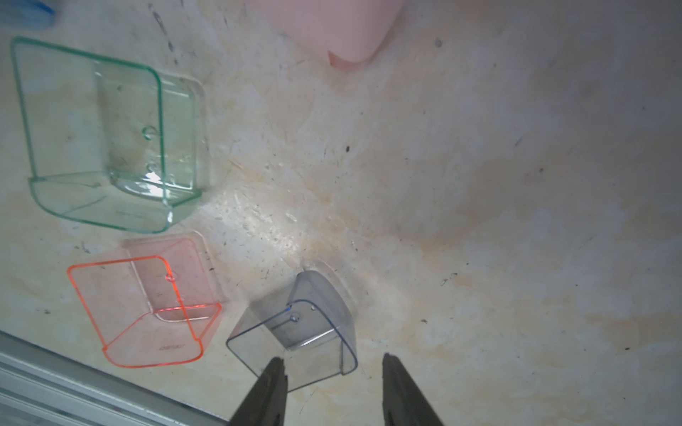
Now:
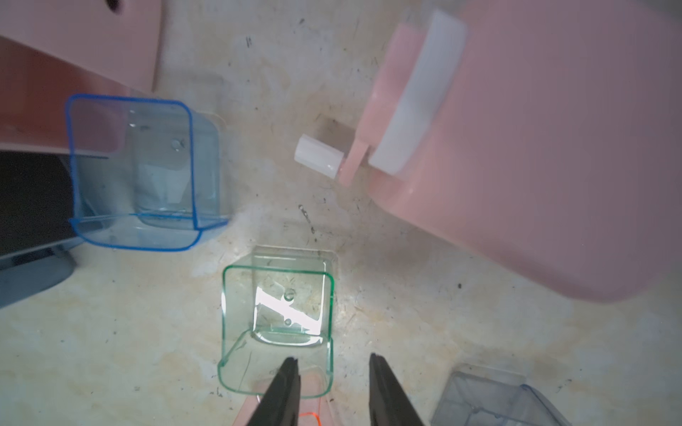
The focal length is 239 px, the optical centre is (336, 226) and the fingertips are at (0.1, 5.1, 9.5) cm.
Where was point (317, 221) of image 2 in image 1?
[175, 34]
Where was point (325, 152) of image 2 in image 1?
out of view
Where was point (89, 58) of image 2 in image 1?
out of view
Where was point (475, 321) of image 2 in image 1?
[363, 194]
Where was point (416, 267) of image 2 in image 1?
[299, 118]
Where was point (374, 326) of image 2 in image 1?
[252, 187]
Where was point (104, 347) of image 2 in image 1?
out of view
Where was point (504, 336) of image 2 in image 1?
[393, 216]
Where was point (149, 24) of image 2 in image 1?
out of view
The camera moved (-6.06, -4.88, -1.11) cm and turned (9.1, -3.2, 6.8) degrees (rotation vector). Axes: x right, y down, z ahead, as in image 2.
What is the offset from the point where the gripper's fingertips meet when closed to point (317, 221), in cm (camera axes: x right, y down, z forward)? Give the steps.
Same point in image 1: (175, 34)
Lens distortion: small
Corrected for the turn = (175, 34) rotated by (-9.1, 3.2, -6.8) degrees = (191, 111)
Parallax in x = 191 - 317 = -126 px
Pixels from centre = 191 - 336 = -145 px
Depth = (focal length · move right - pixels from centre · move ahead) / parallax = (239 · (-6.06) - (-145) · (-1.11)) / (-126) = (-1448.34 - 160.95) / (-126) = -1609.29 / (-126) = 12.8 cm
Right of the camera = (x - centre x) · depth / focal length = (317 - 336) · 12.8 / 239 = -1.0 cm
Down from the camera = (y - centre y) · depth / focal length = (221 - 226) · 12.8 / 239 = -0.3 cm
Offset = (right, down, depth) - fingertips = (-1.0, -0.3, 12.8) - (0.1, 5.1, 9.5) = (-1.1, -5.4, 3.3) cm
Between the fingers? no
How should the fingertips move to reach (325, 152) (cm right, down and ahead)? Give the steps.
Same point in image 1: out of view, so can't triangulate
Depth by eye ≈ 11.2 cm
Right of the camera ≈ -0.5 cm
Down from the camera ≈ -3.2 cm
Offset = (right, down, depth) - fingertips = (-0.5, -3.2, 11.2) - (0.1, 5.1, 9.5) = (-0.6, -8.3, 1.7) cm
Between the fingers? no
